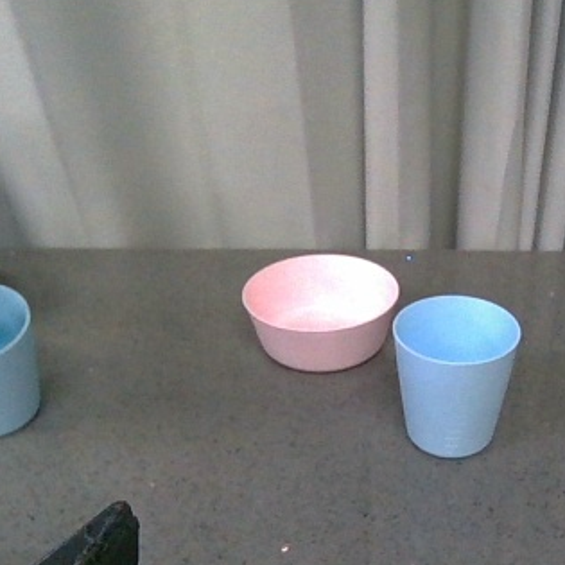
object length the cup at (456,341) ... 10.3 cm
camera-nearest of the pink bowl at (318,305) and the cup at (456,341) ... the cup
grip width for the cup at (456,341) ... 6.5 cm
